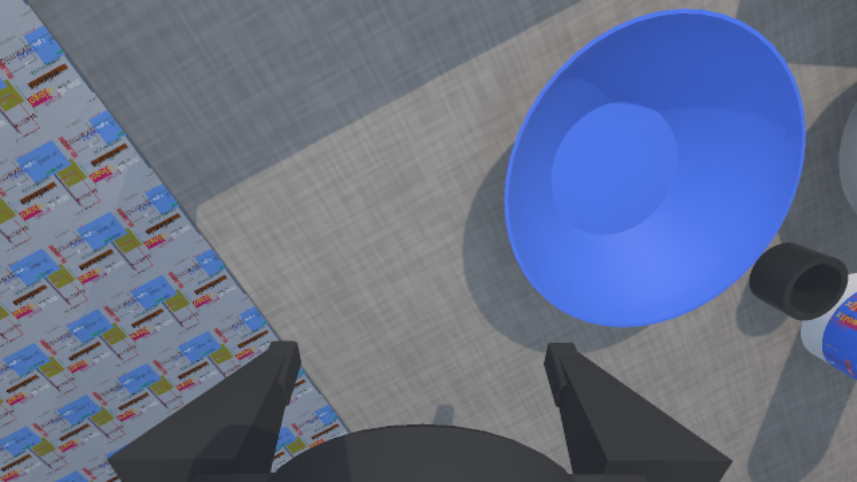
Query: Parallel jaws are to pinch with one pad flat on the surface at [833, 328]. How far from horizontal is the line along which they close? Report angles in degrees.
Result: ~0°.
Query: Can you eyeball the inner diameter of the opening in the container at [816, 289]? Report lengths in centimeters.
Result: ~3.3 centimeters.
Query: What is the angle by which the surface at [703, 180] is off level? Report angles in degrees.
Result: ~40°.
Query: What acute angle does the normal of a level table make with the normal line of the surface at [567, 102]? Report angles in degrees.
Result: ~43°.
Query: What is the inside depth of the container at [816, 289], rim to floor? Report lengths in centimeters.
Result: ~2.1 centimeters.
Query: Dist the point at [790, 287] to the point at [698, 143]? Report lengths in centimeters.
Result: ~10.4 centimeters.
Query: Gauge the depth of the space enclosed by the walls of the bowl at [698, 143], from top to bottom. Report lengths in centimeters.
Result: ~3.8 centimeters.
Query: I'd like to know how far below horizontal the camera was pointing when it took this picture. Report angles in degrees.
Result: ~69°.
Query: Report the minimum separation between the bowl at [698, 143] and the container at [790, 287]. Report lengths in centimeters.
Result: ~5.0 centimeters.
